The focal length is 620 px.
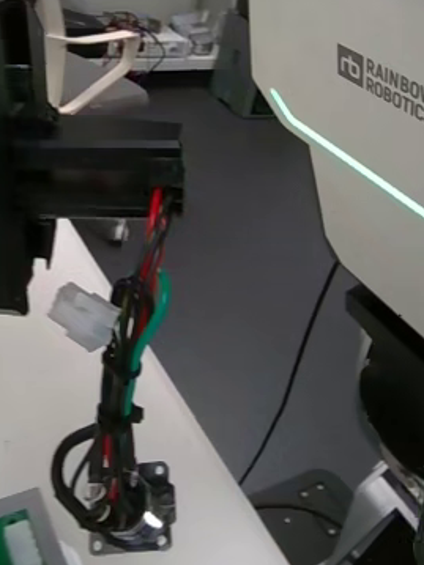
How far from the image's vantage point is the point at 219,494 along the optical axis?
56.8cm

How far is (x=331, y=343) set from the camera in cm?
208.6

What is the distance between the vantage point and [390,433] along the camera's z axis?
531mm

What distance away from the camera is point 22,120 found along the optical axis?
0.674ft

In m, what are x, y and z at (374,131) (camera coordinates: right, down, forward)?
(0.073, -0.068, 0.277)

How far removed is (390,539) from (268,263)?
163.2cm

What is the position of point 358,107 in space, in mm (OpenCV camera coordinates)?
(66, -79, 277)

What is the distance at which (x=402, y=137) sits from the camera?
26.2 centimetres

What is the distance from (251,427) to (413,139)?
1563 millimetres

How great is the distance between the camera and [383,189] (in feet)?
0.97

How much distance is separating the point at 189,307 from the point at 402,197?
5.967 ft

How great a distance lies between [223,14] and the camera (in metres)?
3.55

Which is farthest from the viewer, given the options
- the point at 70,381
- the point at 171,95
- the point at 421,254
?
the point at 171,95

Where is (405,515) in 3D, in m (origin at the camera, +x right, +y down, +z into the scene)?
(0.225, 0.271, 0.774)

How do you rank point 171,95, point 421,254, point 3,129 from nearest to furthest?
1. point 3,129
2. point 421,254
3. point 171,95

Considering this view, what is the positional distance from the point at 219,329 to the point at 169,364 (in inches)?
9.44

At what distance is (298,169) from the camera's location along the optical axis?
121.03 inches

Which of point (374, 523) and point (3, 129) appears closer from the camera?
point (3, 129)

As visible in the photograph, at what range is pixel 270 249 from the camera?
8.073ft

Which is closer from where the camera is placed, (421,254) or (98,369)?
(421,254)

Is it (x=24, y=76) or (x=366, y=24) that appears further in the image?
(x=366, y=24)

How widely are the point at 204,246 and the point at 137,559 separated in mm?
1910

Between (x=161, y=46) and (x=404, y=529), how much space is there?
313.0 cm
